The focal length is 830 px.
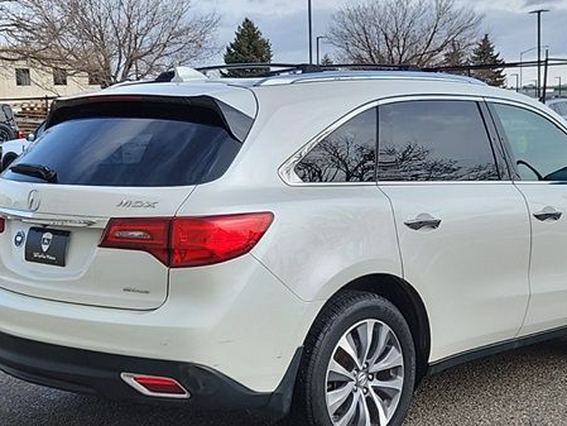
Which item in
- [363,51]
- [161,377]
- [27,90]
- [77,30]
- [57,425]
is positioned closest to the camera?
[161,377]

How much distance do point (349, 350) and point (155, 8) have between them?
35656 millimetres

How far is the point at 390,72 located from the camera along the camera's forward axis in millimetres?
4307

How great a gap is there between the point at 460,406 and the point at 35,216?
2378mm

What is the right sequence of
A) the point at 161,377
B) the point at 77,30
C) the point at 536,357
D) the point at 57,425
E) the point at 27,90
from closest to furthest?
the point at 161,377 < the point at 57,425 < the point at 536,357 < the point at 77,30 < the point at 27,90

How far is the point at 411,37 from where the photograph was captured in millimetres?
42039

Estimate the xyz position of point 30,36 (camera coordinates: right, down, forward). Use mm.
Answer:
(-8235, -5760, 27612)

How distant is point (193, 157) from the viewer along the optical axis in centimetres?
337

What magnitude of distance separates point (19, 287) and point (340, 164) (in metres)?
1.50

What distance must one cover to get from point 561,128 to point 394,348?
1948 millimetres

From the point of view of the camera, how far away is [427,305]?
3.87m

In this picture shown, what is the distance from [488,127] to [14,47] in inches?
1013

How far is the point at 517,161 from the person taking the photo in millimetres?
4512

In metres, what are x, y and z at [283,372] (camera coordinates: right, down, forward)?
(0.00, 0.64, 3.33)

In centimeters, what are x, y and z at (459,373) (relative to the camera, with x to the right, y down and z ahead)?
(106, 97, 495)

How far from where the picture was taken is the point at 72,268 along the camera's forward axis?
11.2 feet

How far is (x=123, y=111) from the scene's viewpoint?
375cm

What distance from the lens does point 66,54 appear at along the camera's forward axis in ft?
93.3

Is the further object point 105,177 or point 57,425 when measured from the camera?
point 57,425

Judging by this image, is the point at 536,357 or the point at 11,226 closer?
the point at 11,226

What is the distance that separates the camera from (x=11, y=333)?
3.57 meters

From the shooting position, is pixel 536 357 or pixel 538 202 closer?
pixel 538 202

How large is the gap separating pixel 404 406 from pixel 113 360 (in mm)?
1393
